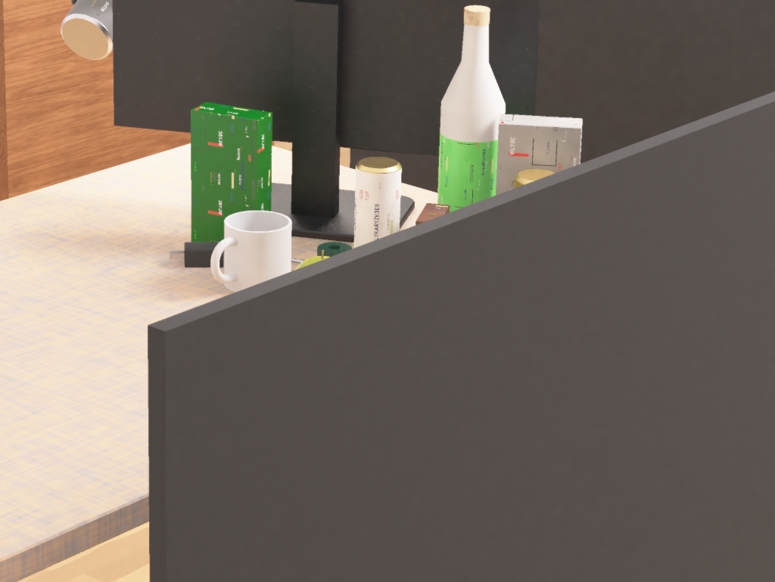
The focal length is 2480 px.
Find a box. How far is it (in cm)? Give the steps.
Pixel: (228, 167)
Endpoints: (191, 172), (271, 172)
Span in the image = 271 - 191 = 80 px
Real span ≈ 9.7 cm
Depth = focal length × real span / span in the image = 2480 × 9.7 / 80 = 300.7 cm
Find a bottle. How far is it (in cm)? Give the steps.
Pixel: (470, 120)
Endpoints: (441, 107), (504, 111)
Span in the image = √((504 - 441)² + (111 - 107)²) = 63 px
Real span ≈ 7.4 cm
Depth = focal length × real span / span in the image = 2480 × 7.4 / 63 = 291.3 cm
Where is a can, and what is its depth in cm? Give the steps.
Pixel: (377, 198)
Endpoints: (355, 202), (400, 203)
Span in the image = √((400 - 355)² + (203 - 202)²) = 45 px
Real span ≈ 5.2 cm
Depth = focal length × real span / span in the image = 2480 × 5.2 / 45 = 286.6 cm
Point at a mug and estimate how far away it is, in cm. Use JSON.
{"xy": [253, 249], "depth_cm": 282.0}
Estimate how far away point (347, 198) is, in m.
3.144
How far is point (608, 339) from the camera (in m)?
2.491
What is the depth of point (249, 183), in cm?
292.8
